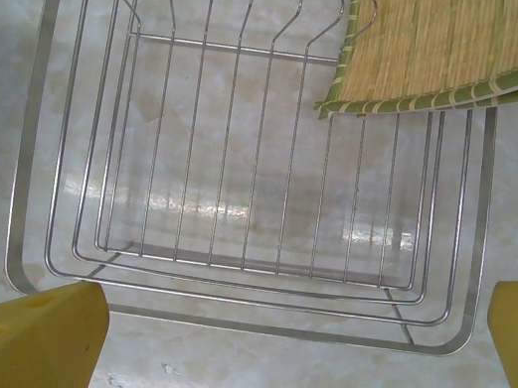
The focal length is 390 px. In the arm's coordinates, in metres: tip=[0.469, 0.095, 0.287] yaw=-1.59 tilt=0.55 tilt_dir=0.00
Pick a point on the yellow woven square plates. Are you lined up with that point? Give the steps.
Yellow woven square plates: pixel (465, 11)
Going straight down, the gripper lands at: (298, 220)
Gap right in the image ~ 0.101 m
Gap up in the image ~ 0.136 m
Image right, in the arm's axes = (cos(yaw), sin(yaw)) = (cos(-1.59), sin(-1.59)) = (-0.019, -1.000)
Image up, in the arm's axes = (-sin(yaw), cos(yaw)) = (1.000, -0.019)
Move = gap right * image right + gap up * image up = 0.101 * (-0.019, -1.000) + 0.136 * (1.000, -0.019) = (0.134, -0.104) m
Goal = tip + move = (0.469, 0.095) + (0.134, -0.104) = (0.603, -0.009) m
Length of the move = sqrt(0.134**2 + (-0.104)**2) = 0.170 m
Lined up (within 0.02 m)? 0.170 >= 0.02, so no
